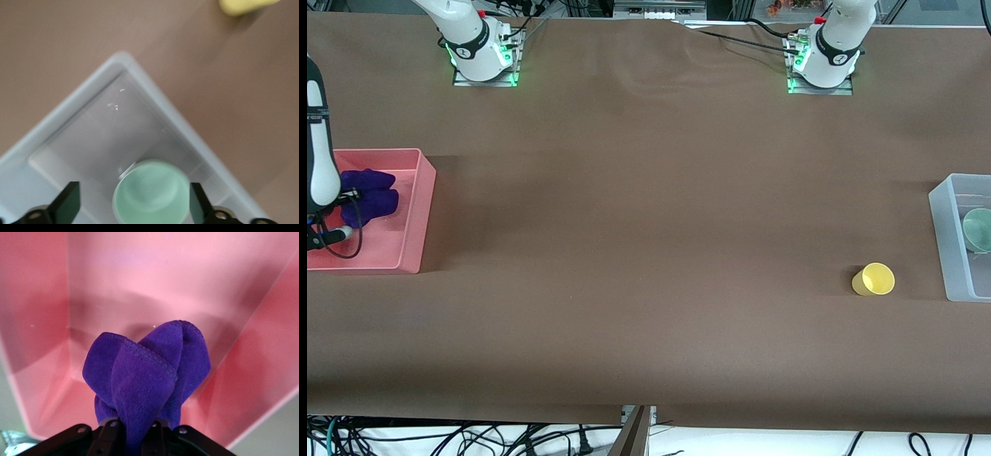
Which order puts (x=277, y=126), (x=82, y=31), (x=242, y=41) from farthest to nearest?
1. (x=277, y=126)
2. (x=242, y=41)
3. (x=82, y=31)

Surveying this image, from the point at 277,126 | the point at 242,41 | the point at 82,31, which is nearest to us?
the point at 82,31

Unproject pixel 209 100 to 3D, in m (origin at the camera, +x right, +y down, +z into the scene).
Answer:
(0.101, -0.020, 0.343)

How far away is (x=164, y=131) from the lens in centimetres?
34.5

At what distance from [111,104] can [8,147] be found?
183mm

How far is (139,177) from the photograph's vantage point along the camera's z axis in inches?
13.93

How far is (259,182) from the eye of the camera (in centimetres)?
37.6

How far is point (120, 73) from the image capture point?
0.323m

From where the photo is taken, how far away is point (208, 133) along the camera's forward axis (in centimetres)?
35.2

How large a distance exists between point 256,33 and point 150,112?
0.217m

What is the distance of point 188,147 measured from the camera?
13.91 inches

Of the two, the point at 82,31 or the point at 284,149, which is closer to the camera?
the point at 82,31

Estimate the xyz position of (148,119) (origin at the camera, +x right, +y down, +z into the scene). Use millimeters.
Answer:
(-1, 12, 339)

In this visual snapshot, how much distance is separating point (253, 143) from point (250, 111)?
6.0cm

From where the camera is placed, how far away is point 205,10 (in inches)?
12.56

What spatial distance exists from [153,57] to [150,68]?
18mm

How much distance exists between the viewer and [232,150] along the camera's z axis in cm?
36.1

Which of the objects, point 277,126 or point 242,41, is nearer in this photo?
point 242,41

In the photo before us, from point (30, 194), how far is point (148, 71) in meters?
0.280

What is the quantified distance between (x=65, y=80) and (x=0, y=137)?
0.463ft

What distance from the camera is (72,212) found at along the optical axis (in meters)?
0.138

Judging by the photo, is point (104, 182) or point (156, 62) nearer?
point (156, 62)

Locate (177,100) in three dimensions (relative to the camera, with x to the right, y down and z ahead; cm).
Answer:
(4.6, -2.0, 33.8)
